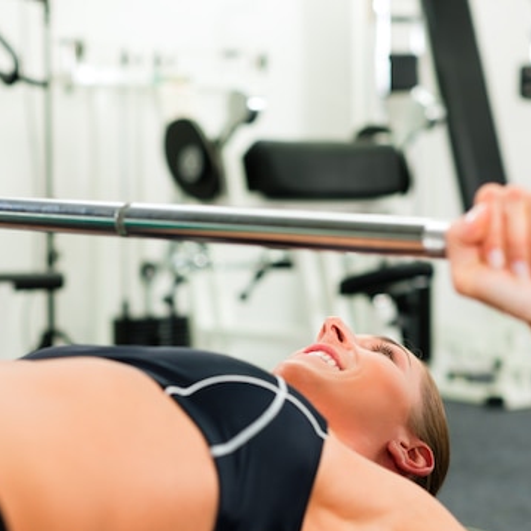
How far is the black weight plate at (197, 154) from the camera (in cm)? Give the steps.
Edges: (181, 118), (203, 201)
Real size: about 34.5 cm
Size in pixels = sqrt((203 - 181)^2 + (201 - 118)^2) = 86 px
Focal length: about 1070 px
Distance = focal length * real size / size in pixels = 1070 * 34.5 / 86 = 429.2 cm
